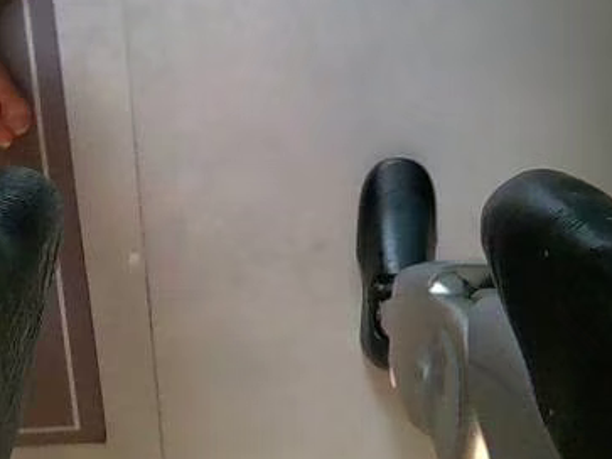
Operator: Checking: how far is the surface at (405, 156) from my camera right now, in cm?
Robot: About 64.6 centimeters from the camera.
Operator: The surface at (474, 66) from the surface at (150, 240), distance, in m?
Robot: That's roughly 0.339 meters.
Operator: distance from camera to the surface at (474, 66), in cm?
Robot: Its depth is about 62.7 centimeters.
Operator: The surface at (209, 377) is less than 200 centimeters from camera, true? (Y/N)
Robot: Y
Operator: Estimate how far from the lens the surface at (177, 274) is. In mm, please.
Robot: It's about 662 millimeters away.
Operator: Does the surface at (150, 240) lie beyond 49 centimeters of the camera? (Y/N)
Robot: Y
